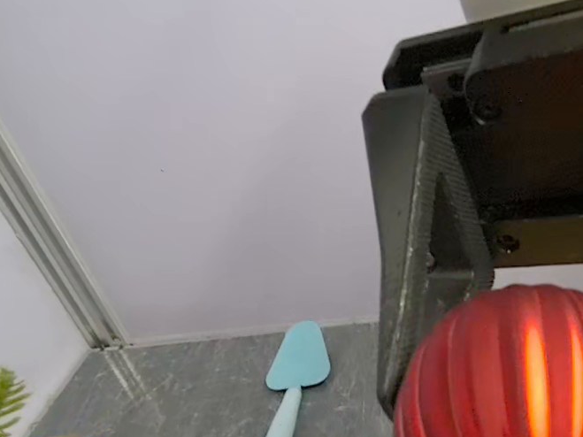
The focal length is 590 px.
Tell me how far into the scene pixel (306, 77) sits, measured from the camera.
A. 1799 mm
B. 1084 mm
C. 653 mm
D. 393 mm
C. 653 mm
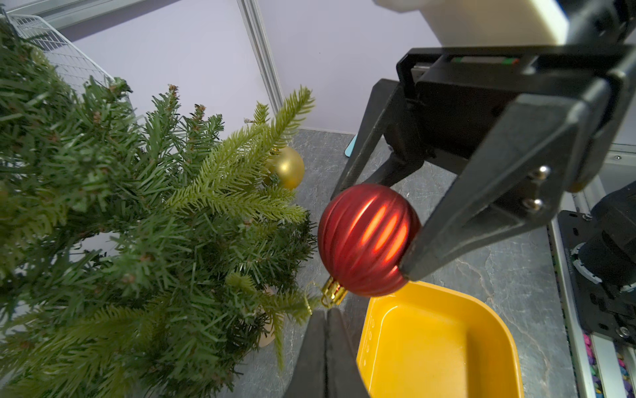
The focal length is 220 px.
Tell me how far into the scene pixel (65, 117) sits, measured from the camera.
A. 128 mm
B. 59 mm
A. 128 mm
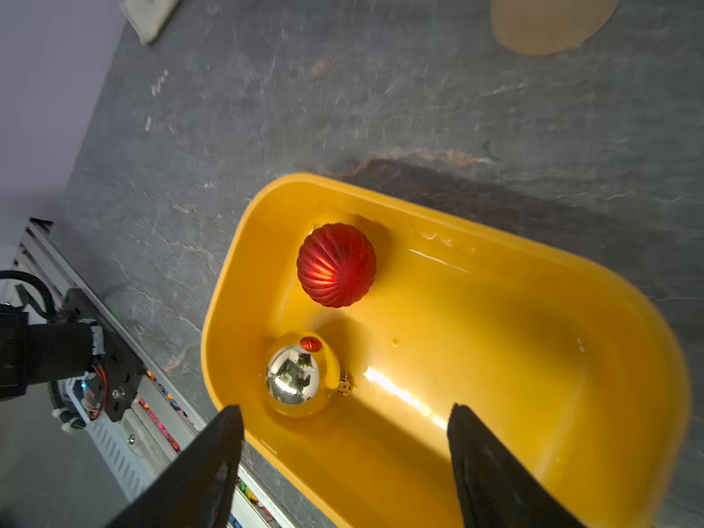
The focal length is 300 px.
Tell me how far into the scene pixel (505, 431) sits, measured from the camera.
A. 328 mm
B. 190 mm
B. 190 mm
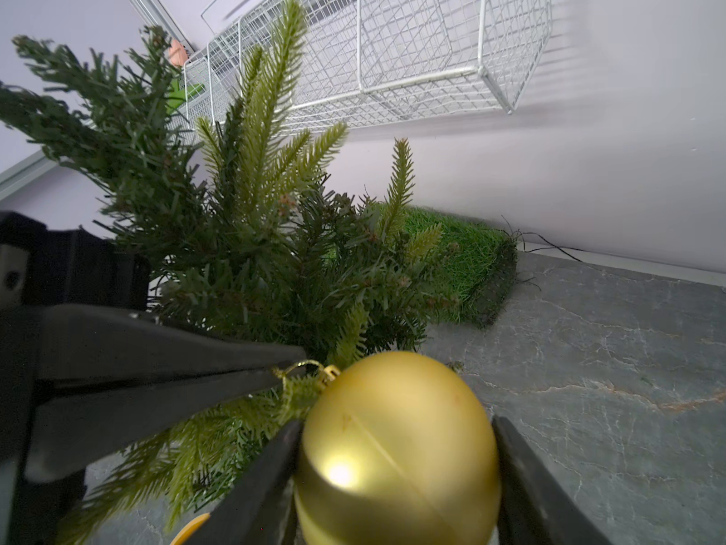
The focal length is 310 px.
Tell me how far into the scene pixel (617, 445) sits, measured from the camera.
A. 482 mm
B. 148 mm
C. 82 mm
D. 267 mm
D. 267 mm
